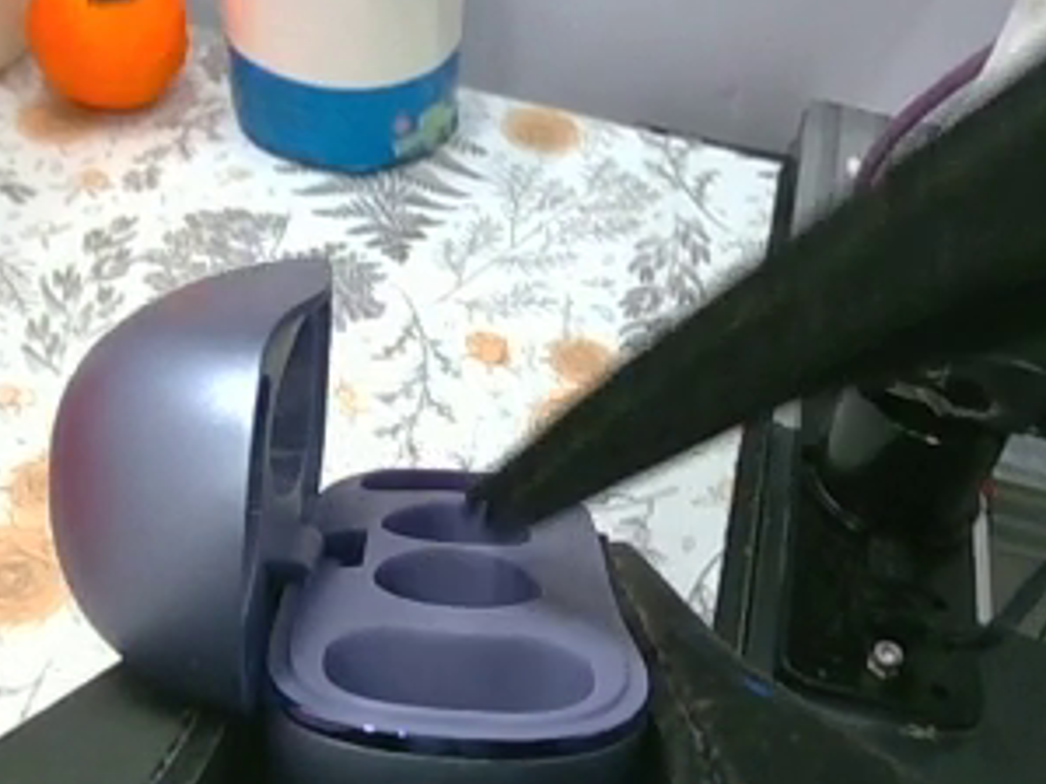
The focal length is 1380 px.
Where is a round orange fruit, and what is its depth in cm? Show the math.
Position in the image: (110, 54)
Edge pixels: (29, 29), (187, 29)
Apparent span = 187 - 29 = 158 px
Physical span ≈ 7.2 cm
Depth = focal length · physical span / apparent span = 1380 · 7.2 / 158 = 62.9 cm
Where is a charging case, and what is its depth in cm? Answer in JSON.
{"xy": [442, 677], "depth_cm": 9.9}
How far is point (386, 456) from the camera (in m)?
0.52
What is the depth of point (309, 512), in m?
0.12
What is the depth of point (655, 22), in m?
0.73
